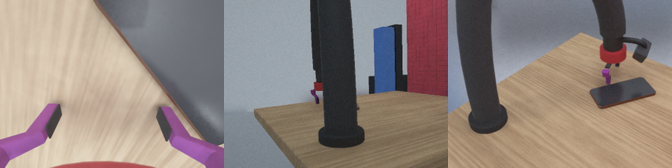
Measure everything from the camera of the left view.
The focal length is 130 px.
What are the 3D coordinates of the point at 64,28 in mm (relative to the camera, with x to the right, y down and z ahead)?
(-28, -33, 78)

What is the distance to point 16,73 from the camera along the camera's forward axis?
91mm

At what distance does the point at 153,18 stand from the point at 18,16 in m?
0.076

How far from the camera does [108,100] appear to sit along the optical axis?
0.330ft

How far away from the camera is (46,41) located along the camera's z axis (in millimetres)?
81

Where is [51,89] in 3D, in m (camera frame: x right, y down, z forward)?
(-0.045, 0.005, 0.097)

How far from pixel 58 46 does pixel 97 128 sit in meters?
0.074

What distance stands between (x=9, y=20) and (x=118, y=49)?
6.6 centimetres

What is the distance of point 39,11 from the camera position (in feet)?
0.241

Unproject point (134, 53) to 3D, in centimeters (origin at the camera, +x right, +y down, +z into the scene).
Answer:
(1.4, -1.8, 7.7)

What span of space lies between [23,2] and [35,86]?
0.174 feet

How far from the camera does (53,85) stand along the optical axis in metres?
0.095

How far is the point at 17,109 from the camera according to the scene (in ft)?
0.345

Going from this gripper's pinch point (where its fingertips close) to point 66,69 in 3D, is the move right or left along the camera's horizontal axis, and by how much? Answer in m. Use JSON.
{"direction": "left", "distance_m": 0.029}

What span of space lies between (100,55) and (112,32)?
0.016 meters

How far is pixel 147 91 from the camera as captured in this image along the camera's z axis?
0.317ft

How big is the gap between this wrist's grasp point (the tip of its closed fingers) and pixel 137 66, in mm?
39

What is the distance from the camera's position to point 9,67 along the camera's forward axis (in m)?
0.089

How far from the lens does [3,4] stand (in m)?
0.072
